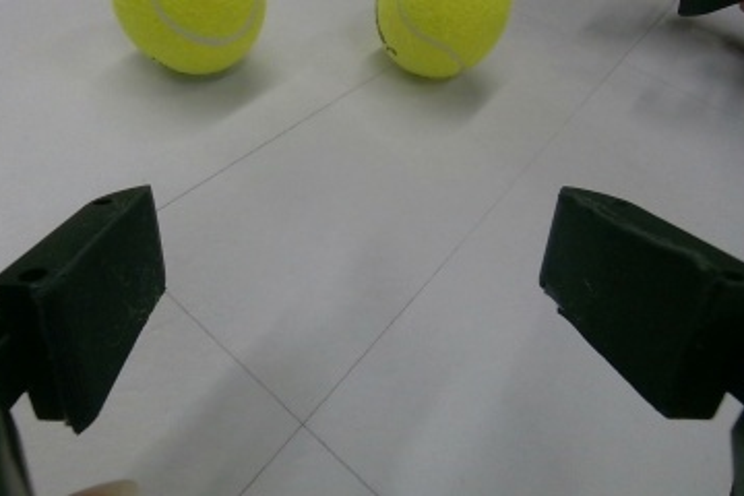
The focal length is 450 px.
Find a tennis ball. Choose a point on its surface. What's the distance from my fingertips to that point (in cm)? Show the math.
Where the fingertips would meet: at (344, 228), depth ≈ 10.8 cm
Tennis ball: at (195, 36), depth ≈ 18.5 cm
Ahead = object depth - fingertip depth = 18.5 - 10.8 = 7.7 cm
Right of the fingertips ≈ -5.8 cm
Down from the fingertips ≈ -8.3 cm
Distance = √(ahead² + right² + down²) = √(7.7² + (-5.8)² + (-8.3)²) = 12.7 cm
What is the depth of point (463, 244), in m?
0.179
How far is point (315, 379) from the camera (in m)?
0.137
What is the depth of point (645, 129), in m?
0.248
